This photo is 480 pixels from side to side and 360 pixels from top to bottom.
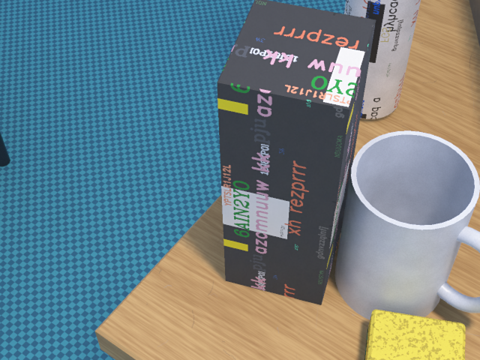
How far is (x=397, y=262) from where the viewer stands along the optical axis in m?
0.456

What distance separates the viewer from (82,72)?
1698 mm

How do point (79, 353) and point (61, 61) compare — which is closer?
point (79, 353)

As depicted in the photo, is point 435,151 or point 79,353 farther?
point 79,353

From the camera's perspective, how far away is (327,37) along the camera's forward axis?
16.07 inches

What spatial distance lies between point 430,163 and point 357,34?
0.117m

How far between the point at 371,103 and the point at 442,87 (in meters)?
0.082

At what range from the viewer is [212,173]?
151.3 cm

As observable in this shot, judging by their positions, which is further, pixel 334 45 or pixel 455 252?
pixel 455 252

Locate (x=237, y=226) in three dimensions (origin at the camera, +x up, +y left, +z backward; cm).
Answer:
(-2.8, 0.2, -47.9)

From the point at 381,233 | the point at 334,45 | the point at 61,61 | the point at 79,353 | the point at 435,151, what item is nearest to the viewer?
the point at 334,45

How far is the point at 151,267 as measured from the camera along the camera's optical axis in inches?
54.27

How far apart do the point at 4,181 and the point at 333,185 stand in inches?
47.10

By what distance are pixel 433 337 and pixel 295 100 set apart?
19.0 cm

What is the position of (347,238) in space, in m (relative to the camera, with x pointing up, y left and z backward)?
(-0.036, -0.067, -0.481)

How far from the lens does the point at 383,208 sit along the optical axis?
53.0 centimetres

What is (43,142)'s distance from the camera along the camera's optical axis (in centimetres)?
156.8

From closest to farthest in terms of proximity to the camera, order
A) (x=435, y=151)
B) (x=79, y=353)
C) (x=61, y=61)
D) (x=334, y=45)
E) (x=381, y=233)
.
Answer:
(x=334, y=45)
(x=381, y=233)
(x=435, y=151)
(x=79, y=353)
(x=61, y=61)

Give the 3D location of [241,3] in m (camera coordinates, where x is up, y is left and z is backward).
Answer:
(0.419, -0.003, -1.844)

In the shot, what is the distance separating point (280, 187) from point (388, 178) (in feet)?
0.328

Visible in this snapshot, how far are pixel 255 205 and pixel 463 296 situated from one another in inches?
5.82

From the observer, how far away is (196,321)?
0.515 m

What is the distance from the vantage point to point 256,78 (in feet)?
1.276
